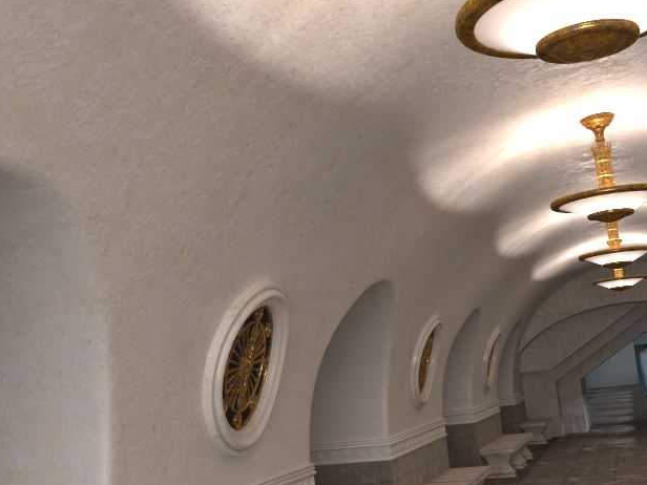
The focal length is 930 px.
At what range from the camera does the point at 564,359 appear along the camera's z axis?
75.4 feet

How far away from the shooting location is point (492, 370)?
18192 mm

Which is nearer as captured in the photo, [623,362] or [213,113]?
[213,113]

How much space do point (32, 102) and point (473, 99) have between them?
4066 millimetres

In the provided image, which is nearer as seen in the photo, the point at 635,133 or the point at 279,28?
the point at 279,28

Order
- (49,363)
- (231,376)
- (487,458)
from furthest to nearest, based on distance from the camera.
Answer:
(487,458)
(231,376)
(49,363)

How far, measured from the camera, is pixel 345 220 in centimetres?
726

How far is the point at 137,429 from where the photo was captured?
516 centimetres

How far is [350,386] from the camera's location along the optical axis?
10.7 m

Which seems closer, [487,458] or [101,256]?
[101,256]

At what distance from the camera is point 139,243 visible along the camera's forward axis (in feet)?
15.6

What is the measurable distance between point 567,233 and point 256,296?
9.88 m

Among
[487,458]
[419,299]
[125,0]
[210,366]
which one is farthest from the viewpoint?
[487,458]

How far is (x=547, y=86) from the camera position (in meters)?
7.22

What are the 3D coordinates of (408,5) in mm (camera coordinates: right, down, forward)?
(453, -1269, 5030)

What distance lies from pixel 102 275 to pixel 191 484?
73.5 inches

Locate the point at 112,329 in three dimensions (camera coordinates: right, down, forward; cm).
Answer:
(-109, 45, 478)

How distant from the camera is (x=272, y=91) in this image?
16.3ft

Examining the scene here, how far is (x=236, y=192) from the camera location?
214 inches

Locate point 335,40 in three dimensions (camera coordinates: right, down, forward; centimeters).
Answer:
(6, -107, 495)

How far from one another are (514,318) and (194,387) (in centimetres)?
1443

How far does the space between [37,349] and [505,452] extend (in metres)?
12.4

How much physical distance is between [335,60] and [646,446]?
1596cm
